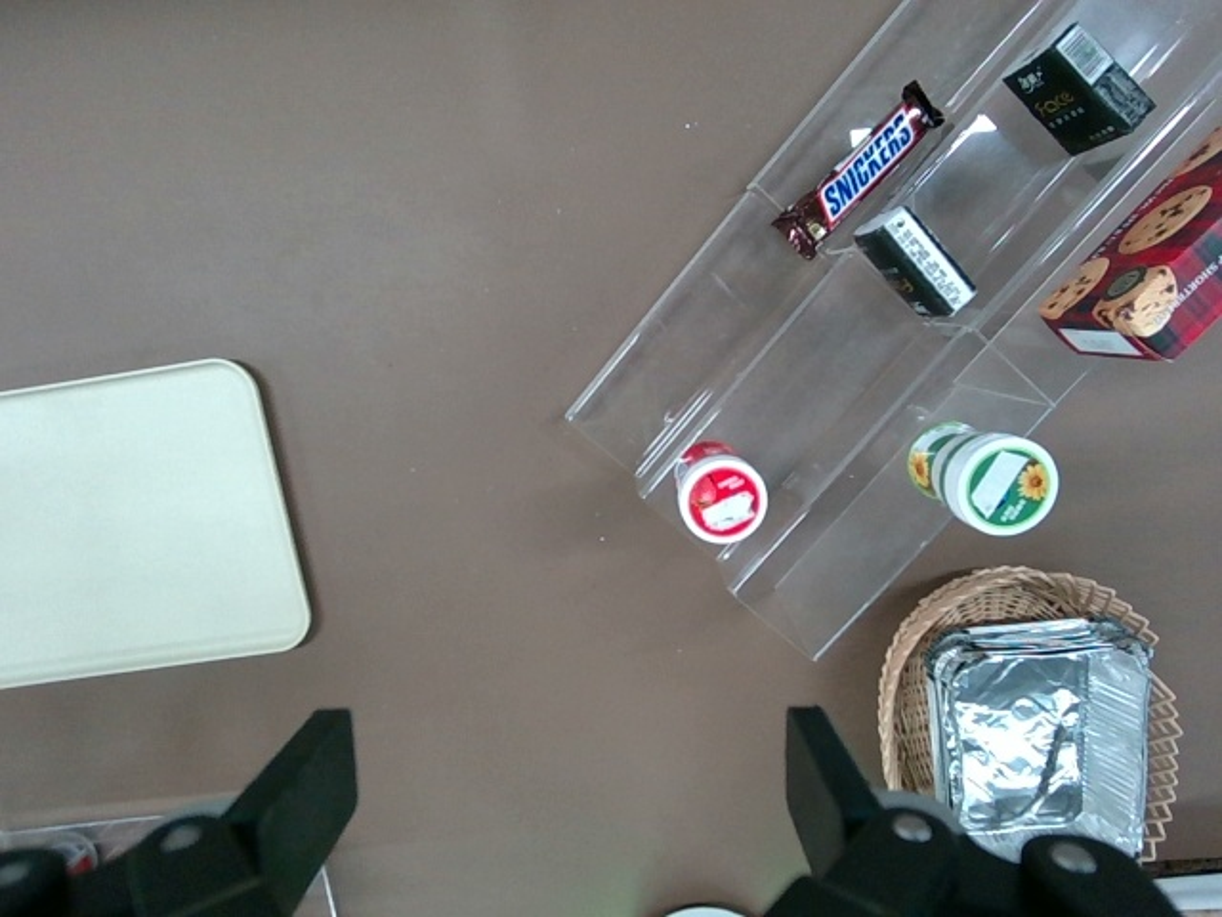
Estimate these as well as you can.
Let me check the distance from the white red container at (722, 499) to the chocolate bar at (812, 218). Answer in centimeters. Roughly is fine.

22cm

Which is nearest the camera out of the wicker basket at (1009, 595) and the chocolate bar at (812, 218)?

the chocolate bar

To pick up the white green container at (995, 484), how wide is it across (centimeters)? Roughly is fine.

5cm

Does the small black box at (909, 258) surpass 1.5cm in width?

yes

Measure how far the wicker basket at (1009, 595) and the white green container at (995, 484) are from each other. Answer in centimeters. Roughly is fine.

29cm

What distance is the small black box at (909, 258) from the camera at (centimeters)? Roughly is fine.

43cm

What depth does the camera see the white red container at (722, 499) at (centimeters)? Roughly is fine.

41cm

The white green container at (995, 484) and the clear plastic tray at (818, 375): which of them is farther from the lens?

the clear plastic tray

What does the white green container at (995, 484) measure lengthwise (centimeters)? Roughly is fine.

8cm

